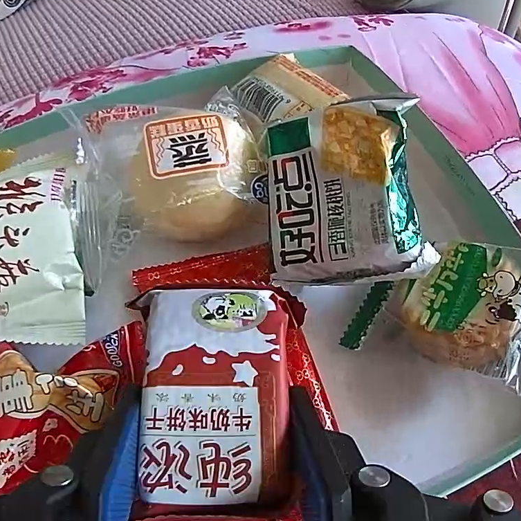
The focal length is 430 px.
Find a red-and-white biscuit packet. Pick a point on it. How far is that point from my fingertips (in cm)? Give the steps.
Where the fingertips would meet: pixel (213, 401), depth ~ 12.9 cm
Red-and-white biscuit packet: pixel (203, 405), depth ~ 10.6 cm
Ahead = object depth - fingertip depth = 10.6 - 12.9 = -2.3 cm
Right of the fingertips ~ -0.3 cm
Down from the fingertips ~ -0.6 cm
Straight-line distance = sqrt(ahead**2 + right**2 + down**2) = sqrt((-2.3)**2 + (-0.3)**2 + (-0.6)**2) = 2.4 cm
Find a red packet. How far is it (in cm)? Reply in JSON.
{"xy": [9, 419], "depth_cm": 11.2}
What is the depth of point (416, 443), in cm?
13.5
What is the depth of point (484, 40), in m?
0.269
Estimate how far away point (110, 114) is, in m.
0.162
